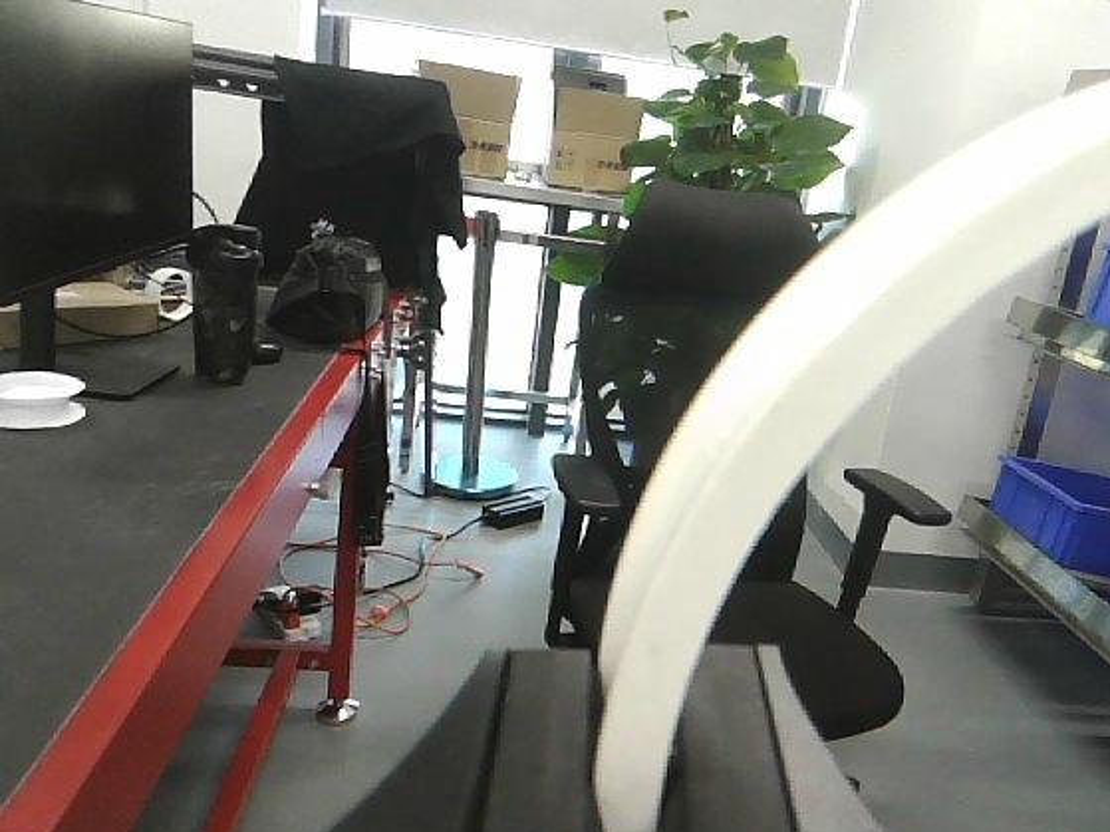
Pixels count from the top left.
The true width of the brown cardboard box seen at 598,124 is 0.21 m.
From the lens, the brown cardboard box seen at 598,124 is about 2.96 m away.
